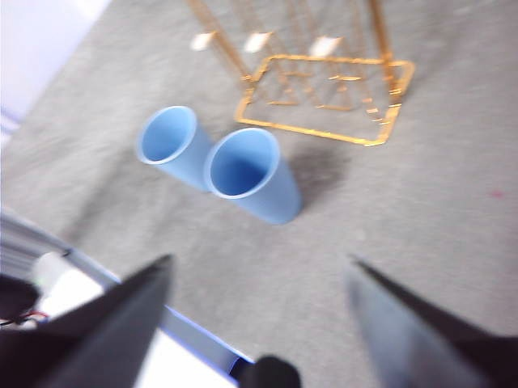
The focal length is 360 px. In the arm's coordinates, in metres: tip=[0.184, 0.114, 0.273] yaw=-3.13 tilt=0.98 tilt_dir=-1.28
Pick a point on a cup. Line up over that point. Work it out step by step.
Cup: at (247, 171)
Spot straight below the gripper: (369, 359)
Offset right in the image ≈ -0.106 m
Offset up in the image ≈ 0.203 m
Image right, in the arm's axes = (cos(yaw), sin(yaw)) = (cos(-3.13), sin(-3.13)) = (-1.000, -0.012)
Image up, in the arm's axes = (-sin(yaw), cos(yaw)) = (0.012, -1.000)
Move = offset right × image right + offset up × image up = -0.106 × (-1.000, -0.012) + 0.203 × (0.012, -1.000) = (0.108, -0.202) m
Goal = tip + move = (0.184, 0.114) + (0.108, -0.202) = (0.292, -0.088) m
Length of the move = √(0.108² + (-0.202)²) = 0.229 m
Lined up before moving (within 0.02 m)? 0.229 ≥ 0.02, so no
